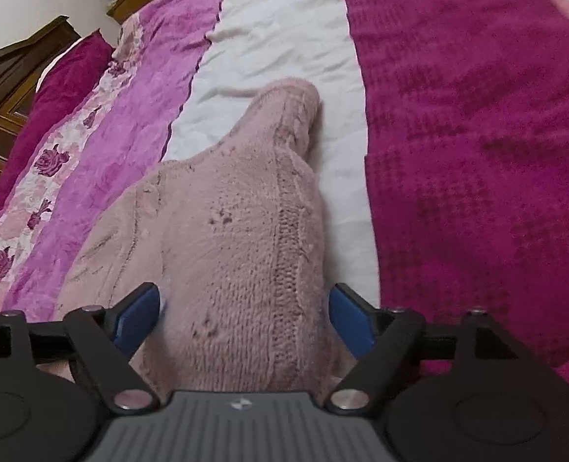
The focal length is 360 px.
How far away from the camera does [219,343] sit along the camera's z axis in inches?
5.46

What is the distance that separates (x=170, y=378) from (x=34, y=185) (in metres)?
1.056

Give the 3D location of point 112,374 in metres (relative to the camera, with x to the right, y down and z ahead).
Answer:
(-0.032, 0.029, 0.062)

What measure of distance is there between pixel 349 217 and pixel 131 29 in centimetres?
148.2

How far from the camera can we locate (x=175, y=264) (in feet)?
0.559

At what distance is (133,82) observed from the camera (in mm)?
1010

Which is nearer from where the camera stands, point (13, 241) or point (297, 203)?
point (297, 203)

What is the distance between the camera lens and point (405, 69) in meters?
0.275

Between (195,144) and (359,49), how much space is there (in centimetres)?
24.0

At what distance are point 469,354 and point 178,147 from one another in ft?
1.572

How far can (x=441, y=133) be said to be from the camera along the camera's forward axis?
22.0 cm

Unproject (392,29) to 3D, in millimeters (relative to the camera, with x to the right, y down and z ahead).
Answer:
(114, -198, 318)

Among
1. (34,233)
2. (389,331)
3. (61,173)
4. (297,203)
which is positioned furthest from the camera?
(61,173)

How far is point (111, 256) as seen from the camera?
0.295 meters

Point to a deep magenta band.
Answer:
(489, 142)

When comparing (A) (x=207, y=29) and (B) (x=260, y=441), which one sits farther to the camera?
(A) (x=207, y=29)

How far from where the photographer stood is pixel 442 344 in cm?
8.5

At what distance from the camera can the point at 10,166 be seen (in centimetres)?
96.1
